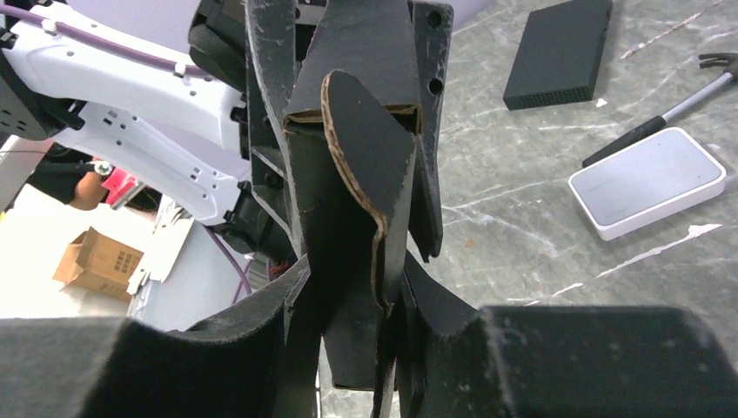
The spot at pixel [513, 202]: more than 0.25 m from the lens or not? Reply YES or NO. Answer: YES.
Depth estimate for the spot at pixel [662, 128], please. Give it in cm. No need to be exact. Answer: 37
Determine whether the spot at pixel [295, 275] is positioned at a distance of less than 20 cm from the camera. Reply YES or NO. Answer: YES.
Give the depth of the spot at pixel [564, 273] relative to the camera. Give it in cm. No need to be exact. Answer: 36
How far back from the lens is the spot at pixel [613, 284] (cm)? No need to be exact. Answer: 33
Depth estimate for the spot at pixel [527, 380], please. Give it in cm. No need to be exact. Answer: 3
